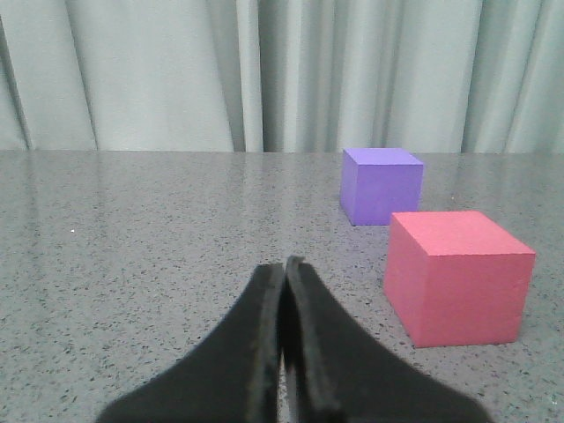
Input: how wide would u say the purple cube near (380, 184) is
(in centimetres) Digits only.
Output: 7.8
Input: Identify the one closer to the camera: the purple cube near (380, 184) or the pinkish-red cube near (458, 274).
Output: pinkish-red cube
